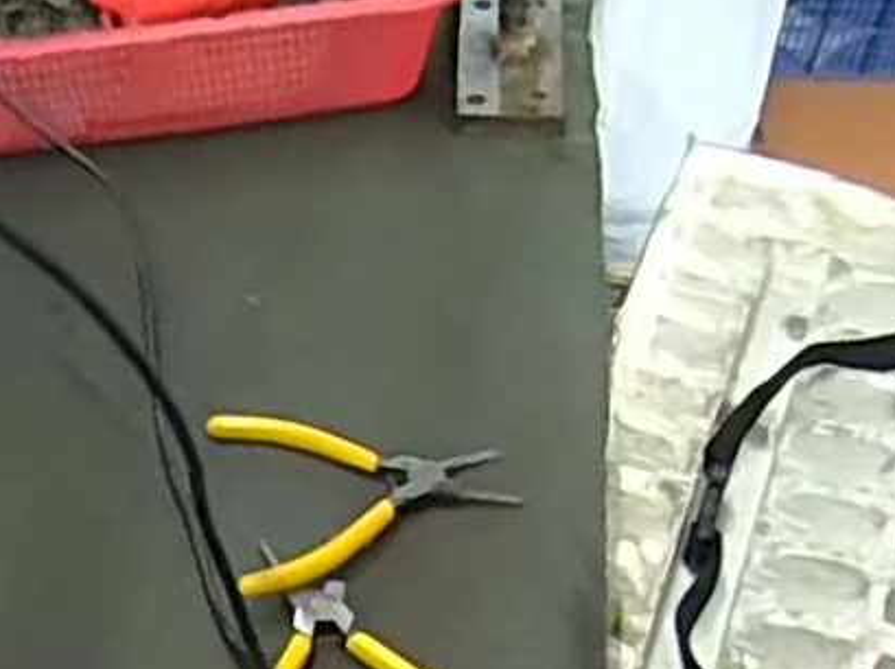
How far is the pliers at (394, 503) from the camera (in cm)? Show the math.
Edges: (206, 421), (517, 501)
Real size across the view ≈ 14.3 cm
Size in the image = √((517 − 206)² + (501 − 421)²) = 321 px
Focal length ≈ 1390 px
Depth = focal length × real size ÷ size in the image = 1390 × 14.3 ÷ 321 = 61.9 cm
